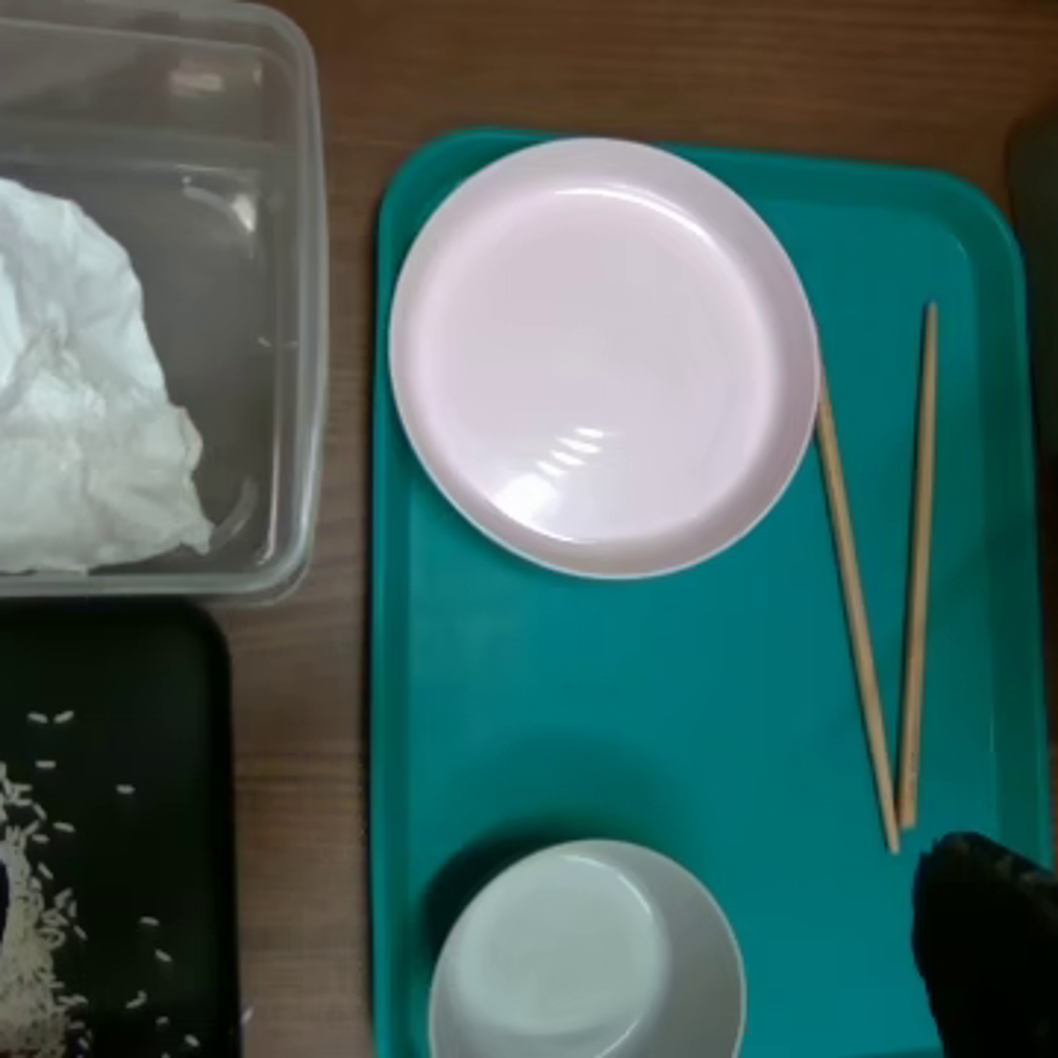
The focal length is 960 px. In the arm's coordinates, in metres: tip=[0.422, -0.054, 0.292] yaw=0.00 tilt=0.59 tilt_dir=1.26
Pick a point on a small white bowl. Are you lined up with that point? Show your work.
Small white bowl: at (589, 968)
Where the gripper would land: (311, 689)
Offset right in the image ~ 0.115 m
Offset up in the image ~ -0.114 m
Image right, in the arm's axes = (cos(yaw), sin(yaw)) = (cos(0.00), sin(0.00)) = (1.000, 0.000)
Image up, in the arm's axes = (-sin(yaw), cos(yaw)) = (0.000, 1.000)
Move = offset right * image right + offset up * image up = 0.115 * (1.000, 0.000) + (-0.114) * (0.000, 1.000) = (0.115, -0.114) m
Goal = tip + move = (0.422, -0.054) + (0.115, -0.114) = (0.537, -0.168) m
Length of the move = sqrt(0.115**2 + (-0.114)**2) = 0.162 m
Lined up (within 0.02 m)? 0.162 >= 0.02, so no
